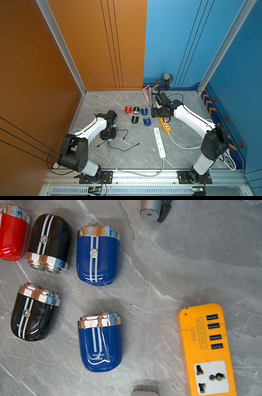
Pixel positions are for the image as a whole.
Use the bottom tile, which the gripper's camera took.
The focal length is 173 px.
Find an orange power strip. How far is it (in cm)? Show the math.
Location: (209, 357)
Edges: (186, 380), (233, 372)
Span in pixels = sqrt((233 - 186)^2 + (380 - 372)^2) = 48 px
True span ≈ 5.2 cm
Distance from the camera = focal length * true span / span in pixels = 173 * 5.2 / 48 = 18.7 cm
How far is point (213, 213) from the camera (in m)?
0.23
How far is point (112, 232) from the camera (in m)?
0.22
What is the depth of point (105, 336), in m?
0.21
